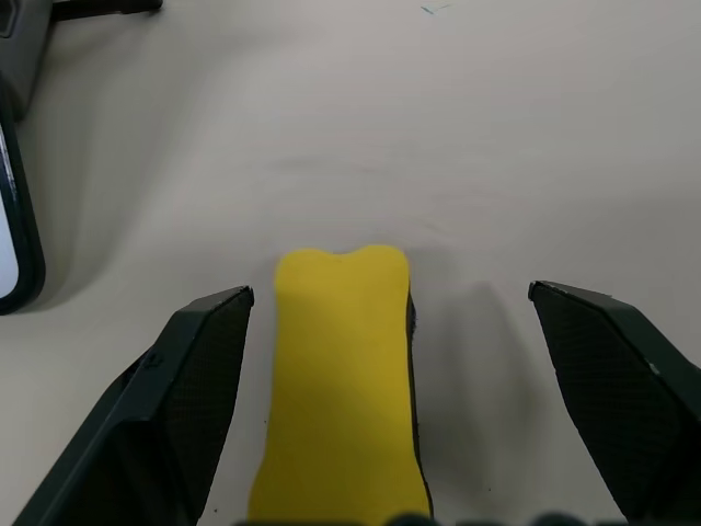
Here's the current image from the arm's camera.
[INFO] the point at (450, 422) range from camera: 10.5cm
[INFO] the point at (464, 324) z distance from camera: 11.6cm
[INFO] Euclidean distance the point at (484, 507) to the point at (497, 400): 2.4cm
[INFO] the point at (593, 362) camera depth: 7.8cm
